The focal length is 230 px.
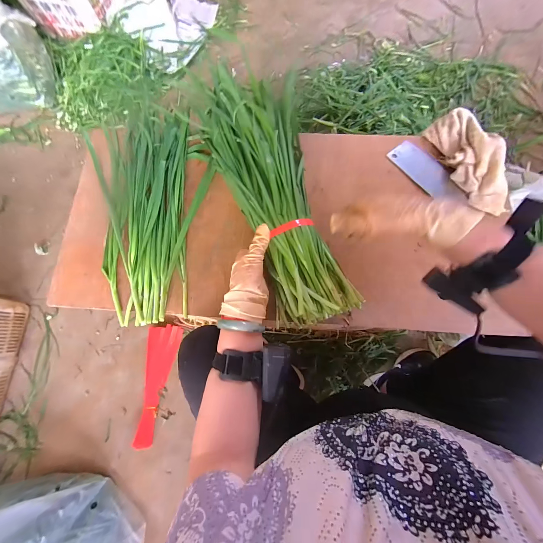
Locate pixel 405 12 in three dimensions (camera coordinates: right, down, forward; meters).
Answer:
(0.676, -1.310, 1.187)

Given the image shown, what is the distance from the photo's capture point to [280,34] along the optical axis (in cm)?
115.4

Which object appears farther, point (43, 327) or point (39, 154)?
point (39, 154)

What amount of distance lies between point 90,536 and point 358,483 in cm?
87.7

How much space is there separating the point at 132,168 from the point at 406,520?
64.9 cm

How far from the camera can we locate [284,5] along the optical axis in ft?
3.944

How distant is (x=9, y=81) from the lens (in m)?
0.931

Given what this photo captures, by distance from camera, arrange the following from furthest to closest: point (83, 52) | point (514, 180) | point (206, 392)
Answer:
point (83, 52), point (514, 180), point (206, 392)

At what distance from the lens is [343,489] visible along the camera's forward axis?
0.186 metres

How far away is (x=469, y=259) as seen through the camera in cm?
26.4

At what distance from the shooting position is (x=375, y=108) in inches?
32.33

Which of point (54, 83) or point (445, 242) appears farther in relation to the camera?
point (54, 83)

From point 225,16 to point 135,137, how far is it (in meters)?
1.159

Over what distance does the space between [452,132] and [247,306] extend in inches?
20.98

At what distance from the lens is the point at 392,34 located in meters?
1.122

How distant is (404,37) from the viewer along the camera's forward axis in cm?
110.6

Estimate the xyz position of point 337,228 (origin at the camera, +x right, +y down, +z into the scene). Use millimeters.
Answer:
(93, -61, 330)

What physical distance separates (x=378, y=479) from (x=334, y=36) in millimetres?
1631

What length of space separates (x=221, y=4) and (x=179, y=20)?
0.291m

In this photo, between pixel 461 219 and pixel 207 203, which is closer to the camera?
pixel 461 219

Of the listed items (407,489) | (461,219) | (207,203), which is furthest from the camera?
(207,203)

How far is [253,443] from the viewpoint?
289mm

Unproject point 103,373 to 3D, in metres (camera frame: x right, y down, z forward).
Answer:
(-0.544, 0.331, 0.762)
